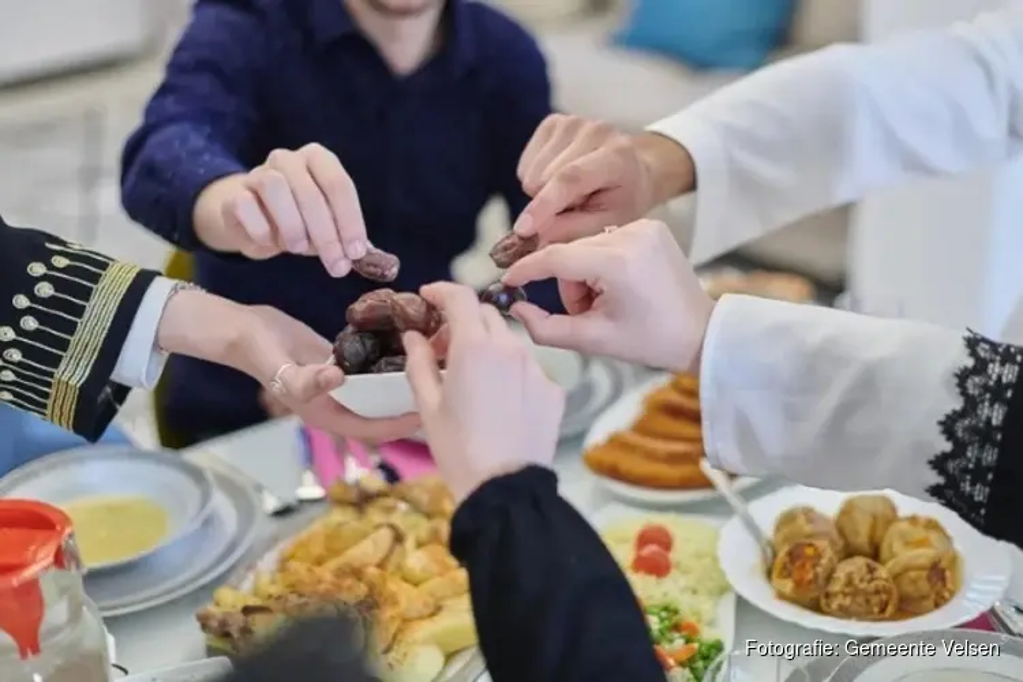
Which of these is closer to the viewer: the fried pastry located at x=644, y=469 or the white ceramic bowl located at x=400, y=390?
white ceramic bowl

Along its longest axis, how long is the food platter located at x=952, y=613? (in metres) Round it. Leave out the unit.
0.2

Camera-to-plate of pastry located at x=652, y=445 range? (in metres) Round it. Leave out the unit.
1.8

How far into the scene is the napkin located at x=390, y=452, counting from the camera? (in metres) Round it. Leave out the unit.
1.8

